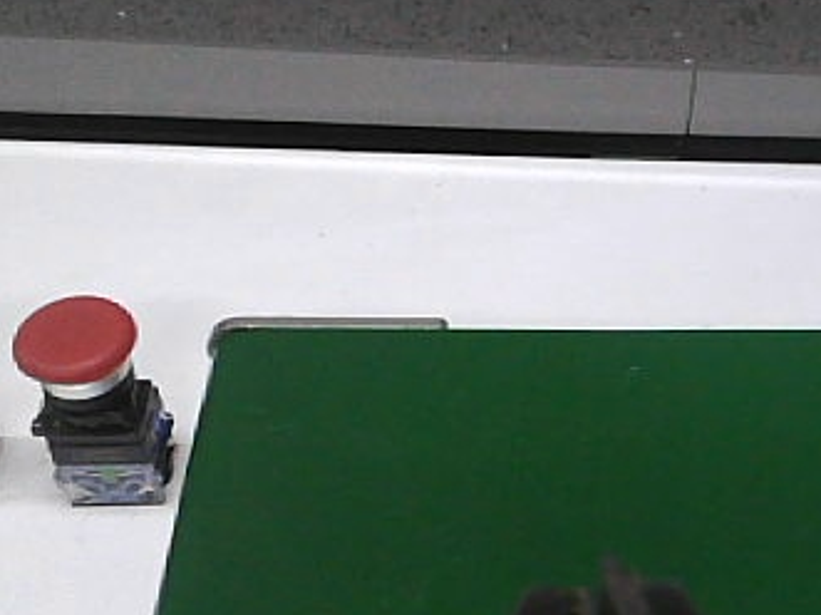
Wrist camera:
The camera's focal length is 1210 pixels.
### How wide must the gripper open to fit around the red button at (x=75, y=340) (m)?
0.037 metres

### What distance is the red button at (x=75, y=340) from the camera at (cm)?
40.1 centimetres

